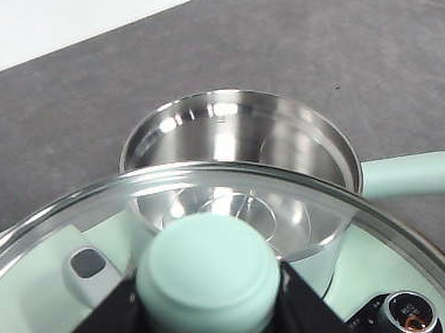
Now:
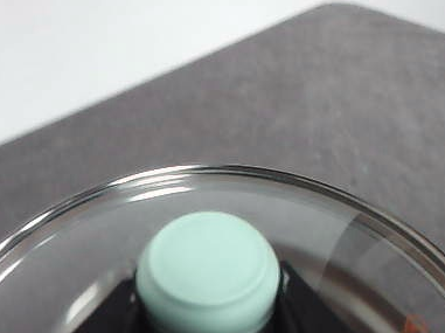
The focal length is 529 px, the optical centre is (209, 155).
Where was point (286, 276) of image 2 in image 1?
on the gripper
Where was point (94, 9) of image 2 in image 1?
out of view
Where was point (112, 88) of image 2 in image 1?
[151, 9]
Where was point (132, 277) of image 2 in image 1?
on the gripper
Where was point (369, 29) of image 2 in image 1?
out of view
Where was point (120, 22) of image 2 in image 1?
out of view
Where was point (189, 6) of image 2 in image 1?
out of view
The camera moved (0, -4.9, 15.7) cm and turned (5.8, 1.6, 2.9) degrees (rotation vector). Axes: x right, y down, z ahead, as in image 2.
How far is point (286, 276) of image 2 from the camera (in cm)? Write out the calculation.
Match in image 1: it moves with the camera, so can't triangulate
Estimated depth: about 11.0 cm
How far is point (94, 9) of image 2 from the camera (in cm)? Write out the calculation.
Match in image 1: out of view, so can't triangulate
Estimated depth: about 55.9 cm
